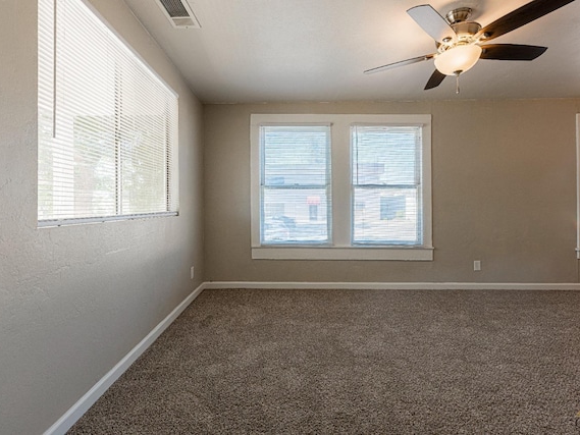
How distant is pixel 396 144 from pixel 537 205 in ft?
6.25

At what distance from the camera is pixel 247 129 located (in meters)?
3.80

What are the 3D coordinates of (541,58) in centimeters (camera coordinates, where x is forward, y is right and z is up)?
(261, 223, 140)

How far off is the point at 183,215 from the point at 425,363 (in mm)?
2526

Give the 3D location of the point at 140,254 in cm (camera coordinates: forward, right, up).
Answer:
(220, -108, -27)

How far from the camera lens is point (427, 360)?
2.04 m

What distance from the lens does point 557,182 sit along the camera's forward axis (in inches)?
143

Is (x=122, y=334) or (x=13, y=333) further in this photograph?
(x=122, y=334)

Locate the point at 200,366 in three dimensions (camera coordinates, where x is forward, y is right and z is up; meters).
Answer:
(2.00, -0.59, -0.99)

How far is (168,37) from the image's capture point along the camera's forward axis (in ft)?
7.69

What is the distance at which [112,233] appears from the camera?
73.4 inches

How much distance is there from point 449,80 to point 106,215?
11.0ft

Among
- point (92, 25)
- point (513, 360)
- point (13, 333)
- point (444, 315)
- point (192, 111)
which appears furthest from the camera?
point (192, 111)

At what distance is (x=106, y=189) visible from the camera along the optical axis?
1847 mm

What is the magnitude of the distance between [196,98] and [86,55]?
6.56 ft

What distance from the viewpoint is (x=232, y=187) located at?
384cm

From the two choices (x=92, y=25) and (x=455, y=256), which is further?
(x=455, y=256)

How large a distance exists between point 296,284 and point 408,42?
9.24ft

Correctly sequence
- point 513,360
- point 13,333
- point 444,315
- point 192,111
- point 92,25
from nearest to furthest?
point 13,333 → point 92,25 → point 513,360 → point 444,315 → point 192,111

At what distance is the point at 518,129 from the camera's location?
3.65m

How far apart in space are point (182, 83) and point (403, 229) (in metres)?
3.02

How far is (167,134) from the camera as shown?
2761mm

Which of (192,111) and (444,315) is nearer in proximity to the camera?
(444,315)
